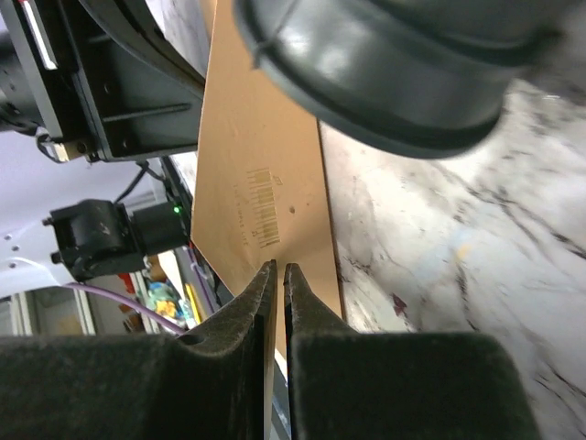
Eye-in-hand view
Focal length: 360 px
depth from camera for pixel 73,78
A: 19 centimeters
B: 34 centimeters
C: 10 centimeters
D: 6 centimeters
A: 19 centimeters
The hose seen at 403,64 — depth?
A: 22 centimeters
B: 13 centimeters
C: 8 centimeters
D: 5 centimeters
D: 5 centimeters
Need the farther of the envelope seen at 260,165 and the tabletop seen at 458,257 from the camera.
A: the envelope
B: the tabletop
A: the envelope
